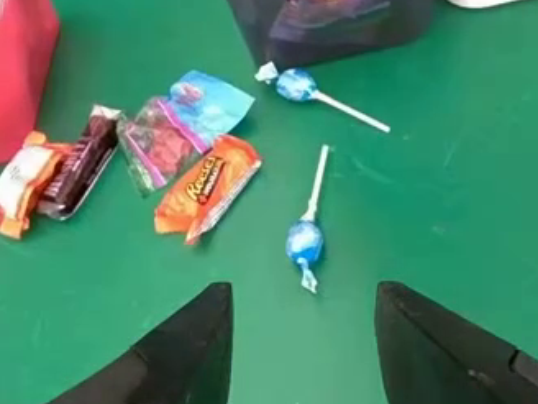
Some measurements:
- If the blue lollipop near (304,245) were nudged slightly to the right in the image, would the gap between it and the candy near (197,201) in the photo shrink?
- no
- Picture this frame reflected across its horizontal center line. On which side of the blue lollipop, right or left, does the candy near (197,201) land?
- left
